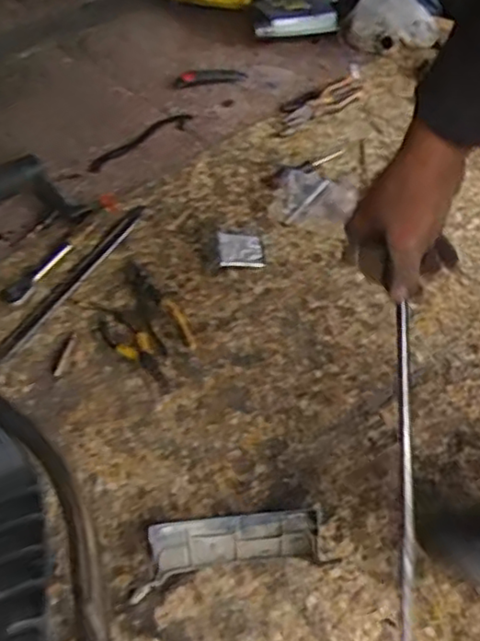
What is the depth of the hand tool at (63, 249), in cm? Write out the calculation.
Edge pixels: (5, 303), (113, 196)
True span across the line of sight ~ 25.2 cm
Apparent span = sqrt((113 - 5)**2 + (303 - 196)**2) = 152 px
Focal length ~ 640 px
Depth = focal length * true span / apparent span = 640 * 25.2 / 152 = 106.1 cm
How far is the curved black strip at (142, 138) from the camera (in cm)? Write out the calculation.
Edge pixels: (87, 168), (193, 116)
True span across the line of sight ~ 23.7 cm
Apparent span = sqrt((193 - 87)**2 + (168 - 116)**2) = 118 px
Depth = focal length * true span / apparent span = 640 * 23.7 / 118 = 128.5 cm
